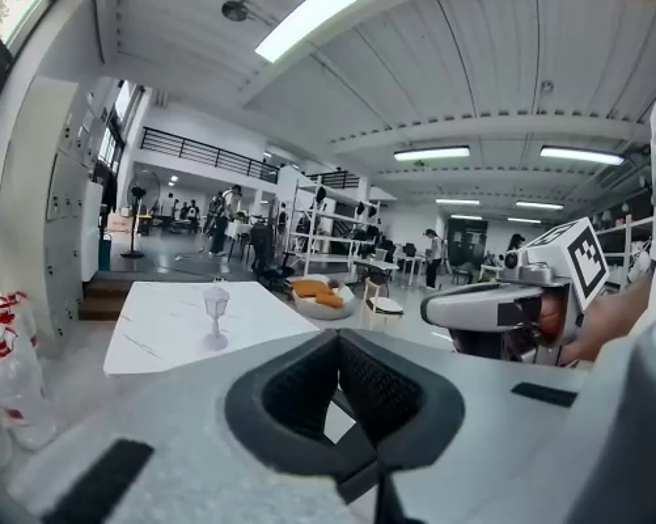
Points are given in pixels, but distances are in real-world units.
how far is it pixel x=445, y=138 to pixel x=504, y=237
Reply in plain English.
That's roughly 3.58 m.
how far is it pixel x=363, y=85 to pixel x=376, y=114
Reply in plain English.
That's roughly 0.61 m.
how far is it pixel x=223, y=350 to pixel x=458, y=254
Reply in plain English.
That's roughly 5.53 m.
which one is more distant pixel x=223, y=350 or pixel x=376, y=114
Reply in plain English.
That's pixel x=376, y=114.
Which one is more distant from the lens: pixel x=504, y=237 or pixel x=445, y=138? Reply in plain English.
Pixel x=504, y=237 is the more distant one.
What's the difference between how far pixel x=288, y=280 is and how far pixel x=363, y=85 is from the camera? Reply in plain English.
My estimate is 1.25 m.
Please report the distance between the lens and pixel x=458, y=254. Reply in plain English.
I'd say 4.62 m.
